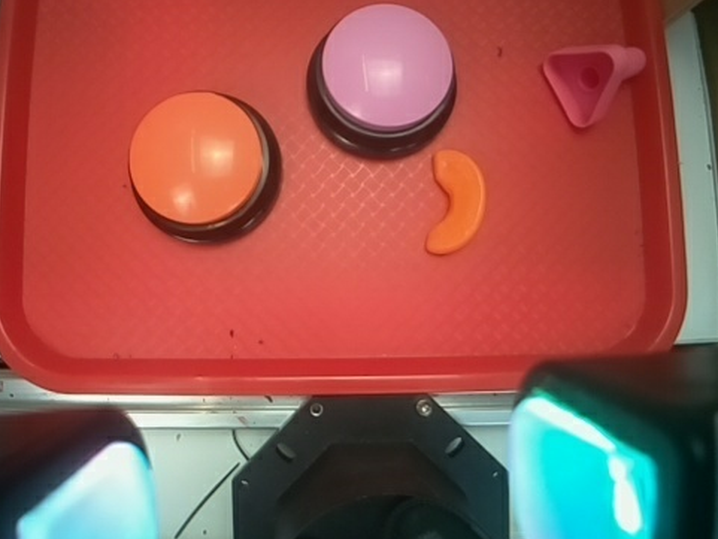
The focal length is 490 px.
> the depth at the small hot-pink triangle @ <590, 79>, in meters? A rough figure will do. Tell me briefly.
The small hot-pink triangle @ <590, 79> sits 0.29 m from the camera.
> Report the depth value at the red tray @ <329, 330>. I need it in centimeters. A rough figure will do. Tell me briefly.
Along the camera's viewing axis, the red tray @ <329, 330> is 29 cm out.
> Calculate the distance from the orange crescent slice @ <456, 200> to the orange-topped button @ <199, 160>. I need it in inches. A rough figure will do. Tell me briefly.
The estimated distance from the orange-topped button @ <199, 160> to the orange crescent slice @ <456, 200> is 6 in.
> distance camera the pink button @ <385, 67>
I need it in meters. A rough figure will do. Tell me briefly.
Looking through the camera, the pink button @ <385, 67> is about 0.26 m away.
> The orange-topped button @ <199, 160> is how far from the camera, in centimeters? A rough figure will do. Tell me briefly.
The camera sees the orange-topped button @ <199, 160> at a depth of 25 cm.
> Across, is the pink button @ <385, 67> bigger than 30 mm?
Yes.
